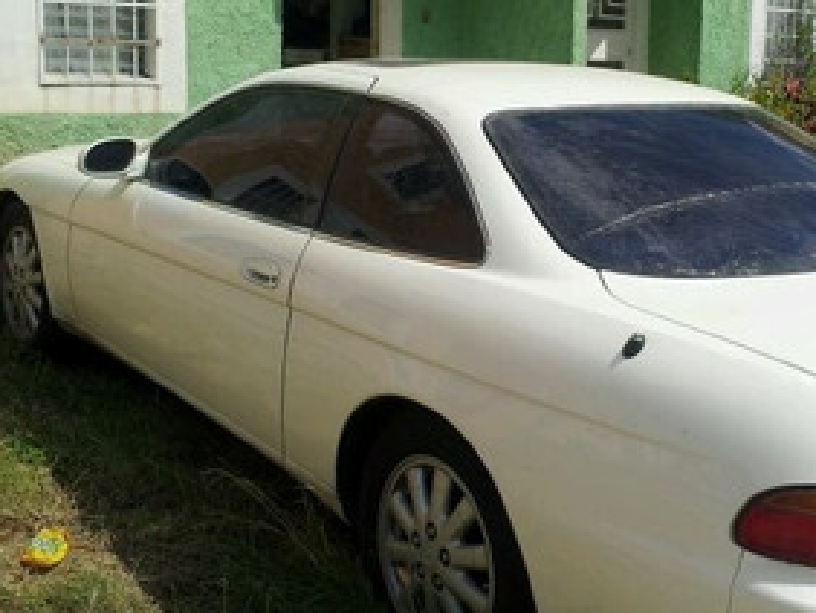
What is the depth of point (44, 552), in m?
3.607
